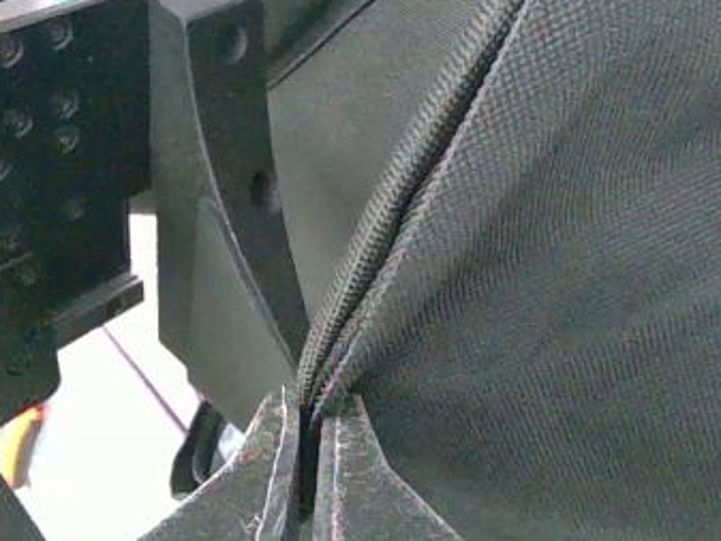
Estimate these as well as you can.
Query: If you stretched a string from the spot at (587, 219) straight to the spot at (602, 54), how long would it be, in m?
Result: Approximately 0.037 metres.
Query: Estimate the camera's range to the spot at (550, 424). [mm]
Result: Around 180 millimetres.
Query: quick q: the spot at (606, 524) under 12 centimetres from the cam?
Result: no
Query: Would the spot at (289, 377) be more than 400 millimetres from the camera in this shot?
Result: no
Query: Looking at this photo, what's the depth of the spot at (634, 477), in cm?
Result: I'd say 18.9 centimetres.
